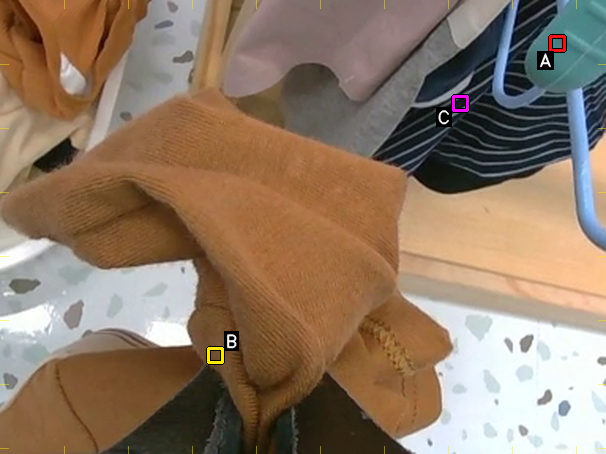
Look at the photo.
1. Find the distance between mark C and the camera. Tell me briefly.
29.3 cm from the camera.
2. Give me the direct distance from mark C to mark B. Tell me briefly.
I get 22.3 cm.
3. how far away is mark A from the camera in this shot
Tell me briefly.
10.4 cm from the camera.
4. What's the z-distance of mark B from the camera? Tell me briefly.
About 10.6 cm from the camera.
